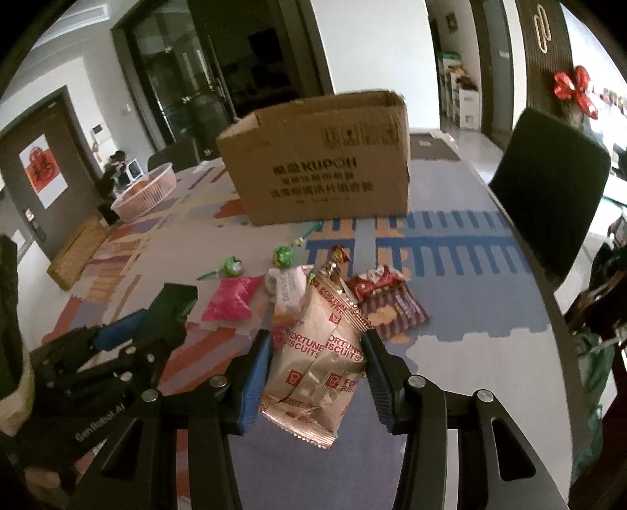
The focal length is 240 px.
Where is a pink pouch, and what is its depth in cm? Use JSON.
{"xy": [231, 300], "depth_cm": 23.3}
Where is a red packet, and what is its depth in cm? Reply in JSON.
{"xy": [374, 283], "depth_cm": 22.3}
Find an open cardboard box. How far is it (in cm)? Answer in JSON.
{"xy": [318, 165], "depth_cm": 26.7}
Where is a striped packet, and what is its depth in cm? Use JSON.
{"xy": [392, 312], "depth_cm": 20.8}
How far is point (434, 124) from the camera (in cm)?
111.8
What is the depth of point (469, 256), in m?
0.24
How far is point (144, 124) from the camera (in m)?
1.36
